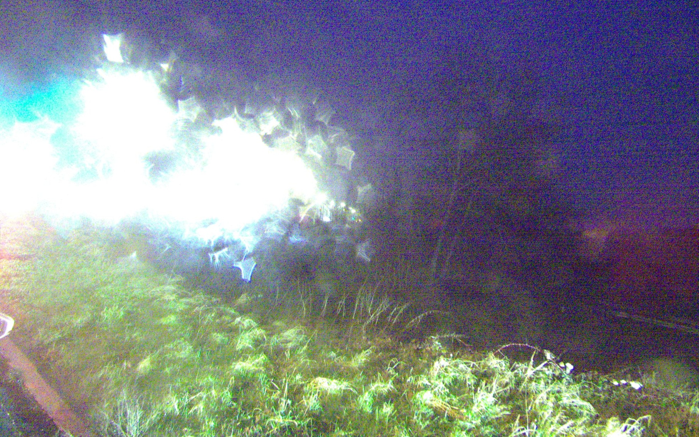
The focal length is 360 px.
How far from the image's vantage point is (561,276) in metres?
68.8

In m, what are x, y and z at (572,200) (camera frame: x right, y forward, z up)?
(13.11, 21.26, 1.55)

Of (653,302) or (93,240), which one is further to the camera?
(653,302)

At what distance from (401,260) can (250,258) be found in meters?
11.0

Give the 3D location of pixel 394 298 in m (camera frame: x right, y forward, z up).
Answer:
(2.86, 23.92, -4.50)

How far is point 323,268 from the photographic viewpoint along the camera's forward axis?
105 feet

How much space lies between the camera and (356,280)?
3086cm

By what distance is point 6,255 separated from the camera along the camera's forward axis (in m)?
6.34

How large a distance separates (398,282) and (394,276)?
707 mm

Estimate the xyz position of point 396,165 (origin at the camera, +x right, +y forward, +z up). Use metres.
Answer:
(9.59, 76.41, 12.78)

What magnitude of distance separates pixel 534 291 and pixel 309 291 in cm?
3047

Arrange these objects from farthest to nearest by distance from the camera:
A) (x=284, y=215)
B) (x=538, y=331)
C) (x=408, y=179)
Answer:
(x=408, y=179) > (x=284, y=215) > (x=538, y=331)

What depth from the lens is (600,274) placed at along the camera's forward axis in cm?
6776

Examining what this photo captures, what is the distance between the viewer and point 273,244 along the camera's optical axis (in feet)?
101

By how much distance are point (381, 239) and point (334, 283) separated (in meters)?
6.75

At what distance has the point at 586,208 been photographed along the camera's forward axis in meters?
32.5

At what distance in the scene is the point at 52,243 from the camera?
7651 mm

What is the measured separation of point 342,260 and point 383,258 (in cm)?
934

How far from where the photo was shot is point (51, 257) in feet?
22.1

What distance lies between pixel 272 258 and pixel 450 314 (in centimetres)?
1656

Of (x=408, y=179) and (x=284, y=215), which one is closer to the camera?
(x=284, y=215)

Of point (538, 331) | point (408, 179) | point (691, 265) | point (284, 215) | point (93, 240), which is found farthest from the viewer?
point (691, 265)

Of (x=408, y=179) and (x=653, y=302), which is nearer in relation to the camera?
(x=408, y=179)
